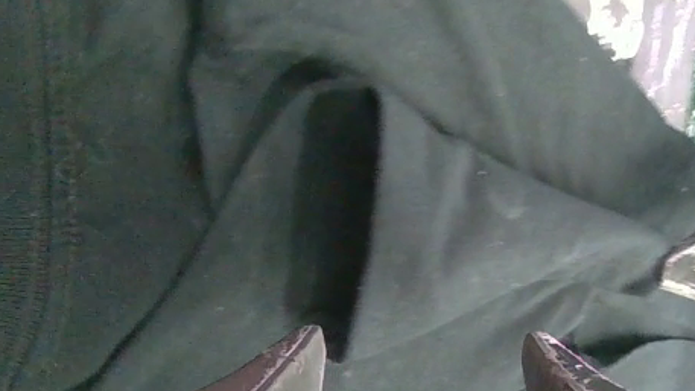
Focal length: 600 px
With respect to the fingers, the cloth at (x=238, y=120) is located on the left.
The fingertips would draw even with the cloth at (x=238, y=120) after a forward move of 50 mm.
